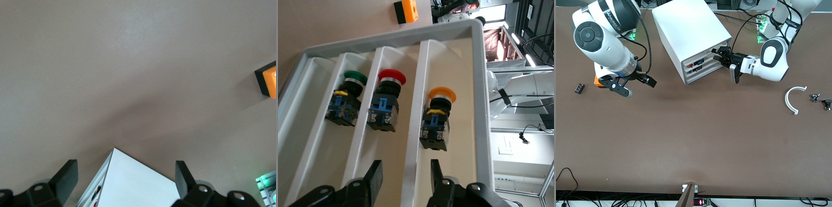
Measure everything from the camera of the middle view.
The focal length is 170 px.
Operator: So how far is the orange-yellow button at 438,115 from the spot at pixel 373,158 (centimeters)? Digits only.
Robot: 9.2
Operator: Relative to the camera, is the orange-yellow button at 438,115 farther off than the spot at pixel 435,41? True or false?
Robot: false
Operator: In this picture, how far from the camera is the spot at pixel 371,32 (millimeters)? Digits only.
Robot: 479
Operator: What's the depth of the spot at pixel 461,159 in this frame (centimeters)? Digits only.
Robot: 20.9
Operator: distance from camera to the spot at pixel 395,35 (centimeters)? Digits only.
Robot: 22.9
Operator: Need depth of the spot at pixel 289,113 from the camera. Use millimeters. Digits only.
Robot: 243
